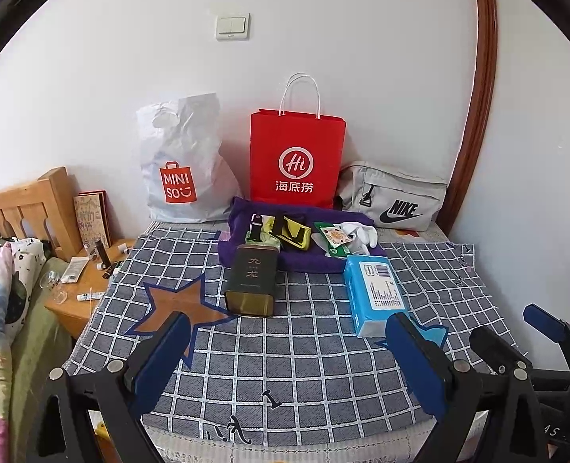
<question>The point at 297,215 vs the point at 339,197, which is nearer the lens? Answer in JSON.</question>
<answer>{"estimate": "point at 297,215"}</answer>
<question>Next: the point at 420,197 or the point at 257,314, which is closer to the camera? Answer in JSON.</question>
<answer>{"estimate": "point at 257,314"}</answer>
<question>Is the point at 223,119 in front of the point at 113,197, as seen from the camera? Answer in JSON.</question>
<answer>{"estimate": true}</answer>
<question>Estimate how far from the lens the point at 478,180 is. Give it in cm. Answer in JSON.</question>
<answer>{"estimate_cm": 64.1}</answer>
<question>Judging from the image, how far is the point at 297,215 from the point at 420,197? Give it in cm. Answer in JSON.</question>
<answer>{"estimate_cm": 37.5}</answer>
